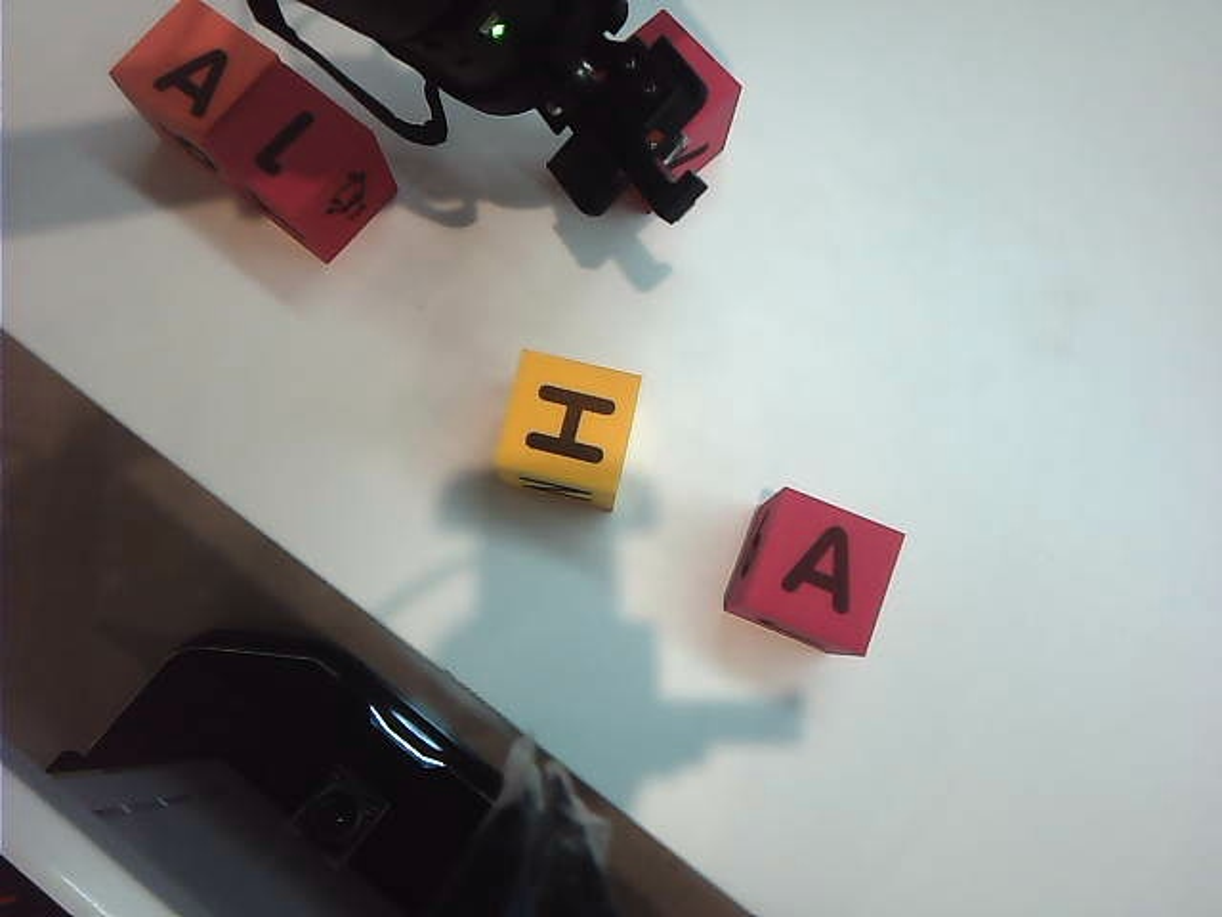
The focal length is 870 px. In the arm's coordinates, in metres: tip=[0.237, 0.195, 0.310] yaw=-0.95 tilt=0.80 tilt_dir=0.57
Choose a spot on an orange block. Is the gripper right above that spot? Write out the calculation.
Orange block: pixel (197, 62)
Spot straight below the gripper: (575, 708)
Offset right in the picture ≈ -0.171 m
Offset up in the picture ≈ 0.268 m
Picture right, in the arm's axes = (cos(yaw), sin(yaw)) = (cos(-0.95), sin(-0.95)) = (0.582, -0.813)
Picture up, in the arm's axes = (-sin(yaw), cos(yaw)) = (0.813, 0.582)
Move = offset right · picture right + offset up · picture up = -0.171 · (0.582, -0.813) + 0.268 · (0.813, 0.582) = (0.118, 0.295) m
Goal = tip + move = (0.237, 0.195) + (0.118, 0.295) = (0.355, 0.490) m
Distance to move = √(0.118² + 0.295²) = 0.318 m
Lined up (within 0.02 m)? 0.318 ≥ 0.02, so no
